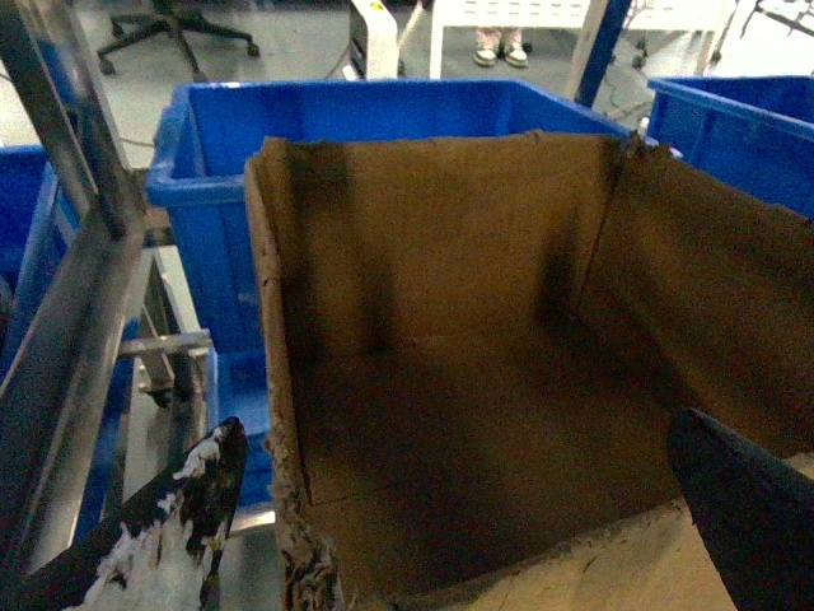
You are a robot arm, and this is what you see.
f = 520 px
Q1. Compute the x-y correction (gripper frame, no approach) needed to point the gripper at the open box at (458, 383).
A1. right: 1.1 inches and down: 8.2 inches

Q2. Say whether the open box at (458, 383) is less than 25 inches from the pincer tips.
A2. yes

